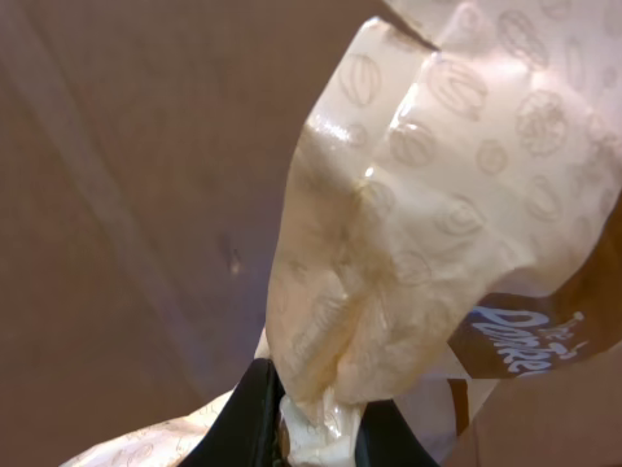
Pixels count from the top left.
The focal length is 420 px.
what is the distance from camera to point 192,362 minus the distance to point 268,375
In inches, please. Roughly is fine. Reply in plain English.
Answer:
5 inches farther.
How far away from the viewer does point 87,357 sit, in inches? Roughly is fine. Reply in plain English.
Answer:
8 inches.
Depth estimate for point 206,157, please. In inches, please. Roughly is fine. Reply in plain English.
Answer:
Approximately 6 inches.
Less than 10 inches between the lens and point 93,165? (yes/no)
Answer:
yes
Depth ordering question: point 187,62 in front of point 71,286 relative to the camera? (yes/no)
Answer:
yes
